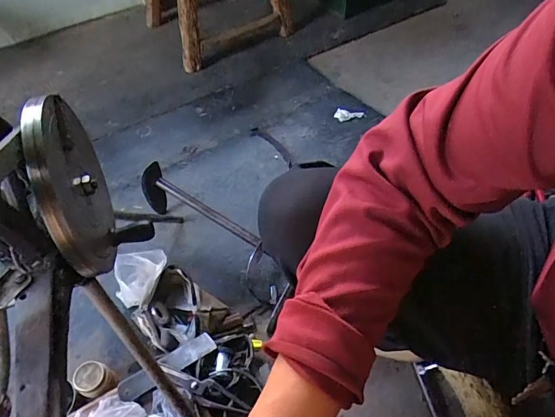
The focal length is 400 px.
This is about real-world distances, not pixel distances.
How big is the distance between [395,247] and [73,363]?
25.43 inches

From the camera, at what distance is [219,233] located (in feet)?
2.868

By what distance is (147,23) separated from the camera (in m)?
1.076

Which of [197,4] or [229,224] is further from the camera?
[197,4]

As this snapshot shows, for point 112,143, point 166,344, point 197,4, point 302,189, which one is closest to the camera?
point 302,189

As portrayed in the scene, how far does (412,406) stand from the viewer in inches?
25.35

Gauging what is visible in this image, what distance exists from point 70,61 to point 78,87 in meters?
0.068

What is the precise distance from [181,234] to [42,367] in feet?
1.871

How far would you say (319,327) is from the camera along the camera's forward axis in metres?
0.273

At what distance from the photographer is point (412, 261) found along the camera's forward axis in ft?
0.979

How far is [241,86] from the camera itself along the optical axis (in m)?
0.974

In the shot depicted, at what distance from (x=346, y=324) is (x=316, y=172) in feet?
0.568

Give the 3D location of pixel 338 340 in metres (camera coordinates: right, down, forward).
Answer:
(0.041, 0.089, 0.269)

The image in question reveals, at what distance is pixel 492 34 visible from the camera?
0.988 m

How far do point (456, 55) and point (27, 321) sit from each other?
0.981 m

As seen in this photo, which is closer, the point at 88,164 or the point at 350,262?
the point at 350,262

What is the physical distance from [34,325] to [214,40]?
0.783 meters

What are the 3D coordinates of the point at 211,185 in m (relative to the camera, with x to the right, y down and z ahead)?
(-0.149, -0.051, 0.907)

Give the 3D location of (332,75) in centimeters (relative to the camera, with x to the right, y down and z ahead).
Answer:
(12.9, -31.1, 94.0)

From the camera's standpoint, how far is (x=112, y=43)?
1035 millimetres

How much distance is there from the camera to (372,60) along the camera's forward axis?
0.896m

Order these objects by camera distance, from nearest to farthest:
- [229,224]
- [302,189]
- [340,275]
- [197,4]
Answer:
[340,275]
[302,189]
[229,224]
[197,4]
